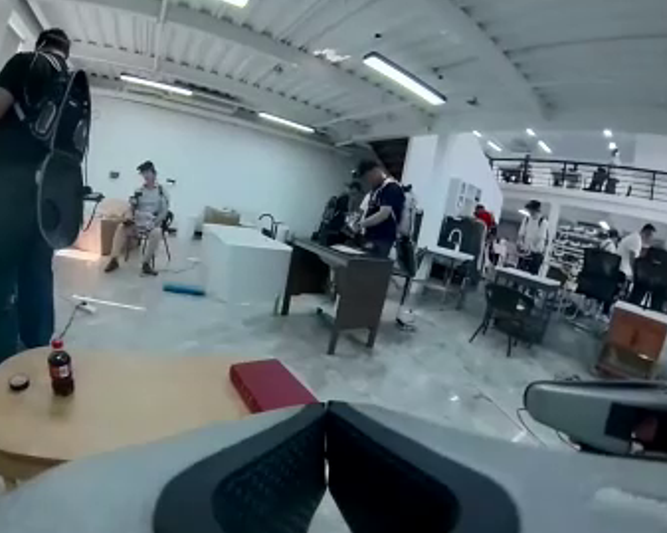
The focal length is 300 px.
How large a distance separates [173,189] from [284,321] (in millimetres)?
3609

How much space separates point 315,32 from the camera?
2.728m

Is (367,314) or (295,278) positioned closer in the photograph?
(367,314)

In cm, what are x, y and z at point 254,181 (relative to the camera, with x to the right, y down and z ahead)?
(-144.0, -154.8, 522.2)

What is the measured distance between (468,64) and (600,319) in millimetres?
3518

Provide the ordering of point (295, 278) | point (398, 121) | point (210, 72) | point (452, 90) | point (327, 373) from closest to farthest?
1. point (327, 373)
2. point (295, 278)
3. point (452, 90)
4. point (210, 72)
5. point (398, 121)

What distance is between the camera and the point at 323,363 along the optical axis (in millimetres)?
2082

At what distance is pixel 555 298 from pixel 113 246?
5207mm

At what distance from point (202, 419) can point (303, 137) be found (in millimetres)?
5509

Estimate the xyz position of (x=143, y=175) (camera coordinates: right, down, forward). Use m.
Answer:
(-2.243, -1.068, 3.102)

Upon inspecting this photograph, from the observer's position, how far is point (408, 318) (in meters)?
3.437

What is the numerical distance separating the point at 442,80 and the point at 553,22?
165.2cm

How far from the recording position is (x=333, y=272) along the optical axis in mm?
2502

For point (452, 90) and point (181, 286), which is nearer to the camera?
point (181, 286)

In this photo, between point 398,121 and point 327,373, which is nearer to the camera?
point 327,373

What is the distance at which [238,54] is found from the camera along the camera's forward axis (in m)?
3.482

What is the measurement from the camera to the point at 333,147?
18.342 feet

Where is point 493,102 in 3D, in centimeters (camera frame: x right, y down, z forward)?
(212.9, -216.9, 338.3)

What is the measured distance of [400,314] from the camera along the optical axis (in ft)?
11.525

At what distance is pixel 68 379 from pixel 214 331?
5.236 ft

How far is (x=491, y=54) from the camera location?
7.351 feet

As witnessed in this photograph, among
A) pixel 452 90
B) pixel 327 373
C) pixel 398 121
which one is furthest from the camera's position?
pixel 398 121

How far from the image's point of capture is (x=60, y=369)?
1.959 feet
